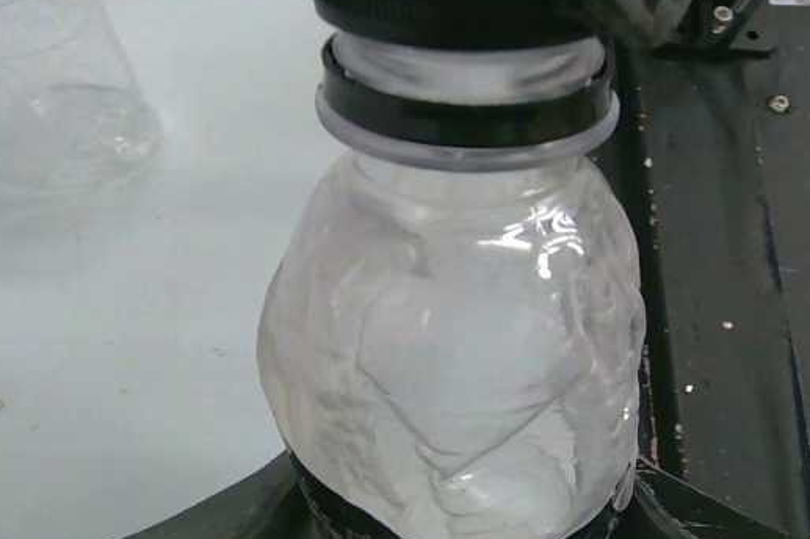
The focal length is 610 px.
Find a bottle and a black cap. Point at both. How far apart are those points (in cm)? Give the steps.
Bottle: at (453, 326), depth ≈ 7.3 cm
Black cap: at (467, 16), depth ≈ 5.5 cm
Difference in the image plane ≈ 2.7 cm
Depth difference = 7.3 − 5.5 = 1.8 cm
Total distance = √(difference in the image plane² + depth difference²) = √(2.7² + 1.8²) = 3.2 cm
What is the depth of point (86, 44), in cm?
28.7
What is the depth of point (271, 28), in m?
0.301
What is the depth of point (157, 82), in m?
0.286
